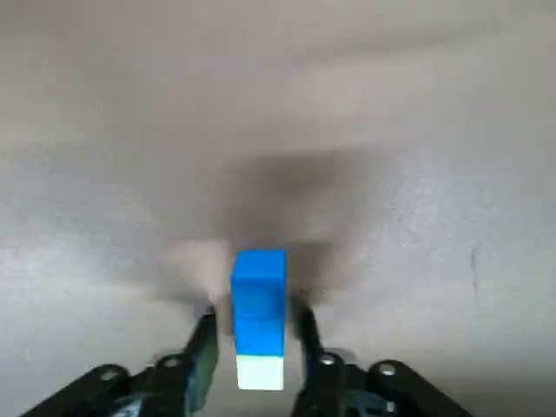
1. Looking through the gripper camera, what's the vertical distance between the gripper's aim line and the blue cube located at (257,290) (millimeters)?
30 mm up relative to the gripper axis.
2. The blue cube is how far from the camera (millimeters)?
Depth: 121 mm.
